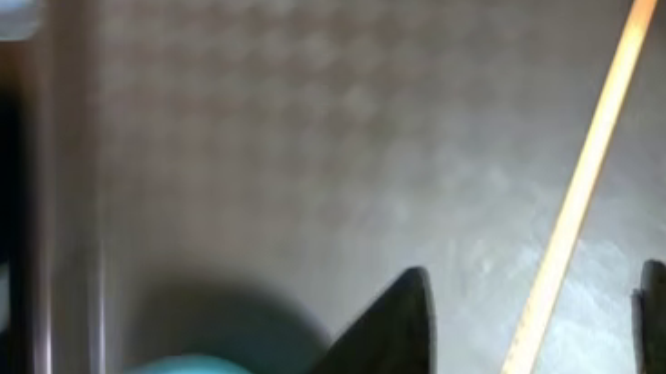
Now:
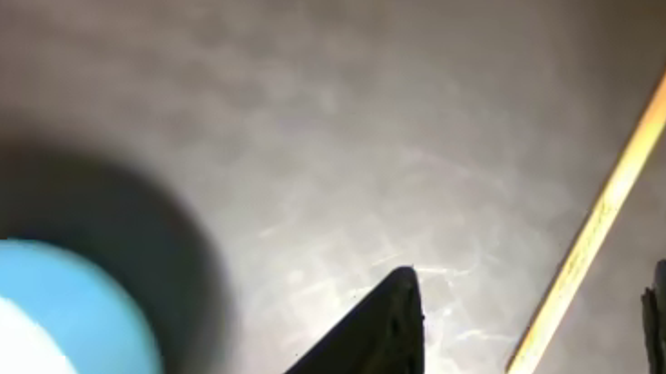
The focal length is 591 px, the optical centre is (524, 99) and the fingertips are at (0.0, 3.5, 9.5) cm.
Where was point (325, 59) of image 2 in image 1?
[391, 168]
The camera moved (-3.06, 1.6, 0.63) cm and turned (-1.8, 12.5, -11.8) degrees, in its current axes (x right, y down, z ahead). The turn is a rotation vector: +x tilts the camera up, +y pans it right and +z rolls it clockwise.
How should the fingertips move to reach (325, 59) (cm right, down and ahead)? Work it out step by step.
Match in image 1: (391, 168)
Lens distortion: small
With the camera's turn undone = (391, 168) rotated by (1.8, -12.5, 11.8) degrees = (237, 109)
Shift in x = 237 - 325 = -88 px
Pixels from centre = 237 - 524 = -287 px
Depth = (focal length * move right - pixels from centre * move ahead) / shift = (591 * (-3.06) - (-287) * 0.63) / (-88) = (-1808.46 - (-180.81)) / (-88) = -1627.65 / (-88) = 18.5 cm
Right of the camera = (x - centre x) * depth / focal length = (325 - 524) * 18.5 / 591 = -6.2 cm
Down from the camera = (y - centre y) * depth / focal length = (59 - 99) * 18.5 / 591 = -1.3 cm
Offset = (right, down, depth) - fingertips = (-6.2, -1.3, 18.5) - (0.0, 3.5, 9.5) = (-6.2, -4.8, 9.0) cm
Would the fingertips close on that exact spot? no
